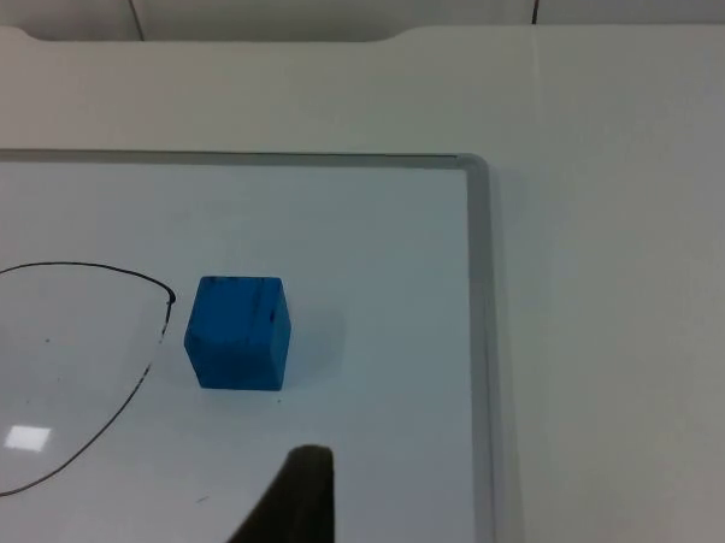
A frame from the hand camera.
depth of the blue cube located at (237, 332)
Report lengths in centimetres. 41.2
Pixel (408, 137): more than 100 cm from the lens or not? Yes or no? no
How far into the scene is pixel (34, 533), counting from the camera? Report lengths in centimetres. 39.2
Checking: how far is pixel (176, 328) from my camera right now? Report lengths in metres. 0.482
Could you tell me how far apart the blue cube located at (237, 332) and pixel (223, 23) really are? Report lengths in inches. 18.2
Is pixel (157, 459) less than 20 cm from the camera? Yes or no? no
